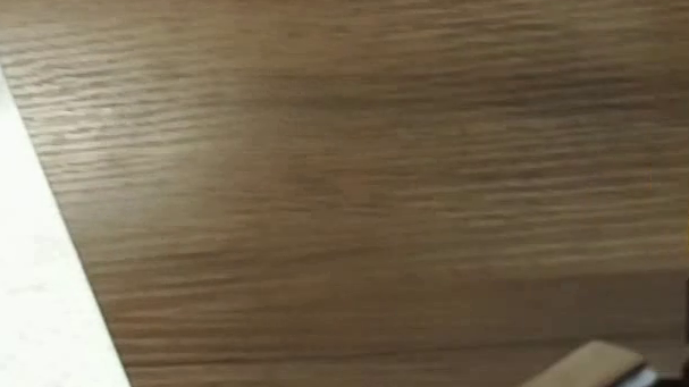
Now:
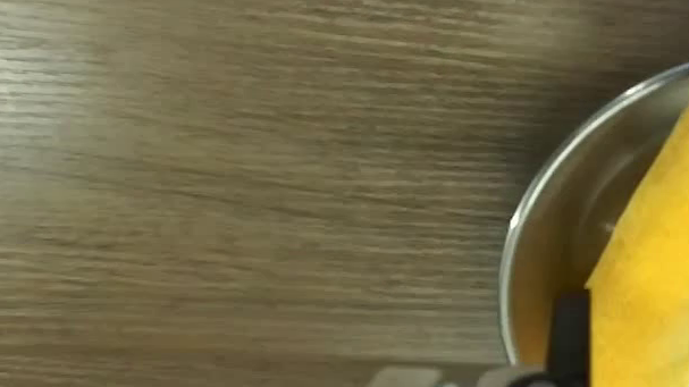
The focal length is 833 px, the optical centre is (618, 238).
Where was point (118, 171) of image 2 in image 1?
[556, 105]
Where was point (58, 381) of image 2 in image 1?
[484, 338]
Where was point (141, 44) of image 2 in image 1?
out of view
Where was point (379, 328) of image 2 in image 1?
out of view
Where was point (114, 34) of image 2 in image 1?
out of view
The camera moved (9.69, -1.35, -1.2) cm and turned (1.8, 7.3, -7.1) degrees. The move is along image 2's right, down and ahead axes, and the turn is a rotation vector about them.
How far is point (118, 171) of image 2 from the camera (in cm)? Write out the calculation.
Same point in image 1: (556, 105)
Lens distortion: small
Corrected for the turn = (556, 105) rotated by (-1.8, -7.3, 7.1) degrees = (464, 116)
Disparity in x = 464 − 118 = 346 px
Pixels from centre = 464 − 618 = -154 px
Depth = (focal length × move right − pixels from centre × move ahead) ÷ disparity = (833 × 9.69 − (-154) × (-1.2)) ÷ 346 = (8071.77 − 184.8) ÷ 346 = 7886.97 ÷ 346 = 22.8 cm
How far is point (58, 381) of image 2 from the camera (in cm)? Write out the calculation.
Same point in image 1: (484, 338)
Lens distortion: small
Corrected for the turn = (484, 338) rotated by (-1.8, -7.3, 7.1) degrees = (358, 343)
Disparity in x = 358 − 58 = 300 px
Pixels from centre = 358 − 618 = -260 px
Depth = (focal length × move right − pixels from centre × move ahead) ÷ disparity = (833 × 9.69 − (-260) × (-1.2)) ÷ 300 = (8071.77 − 312) ÷ 300 = 7759.77 ÷ 300 = 25.9 cm
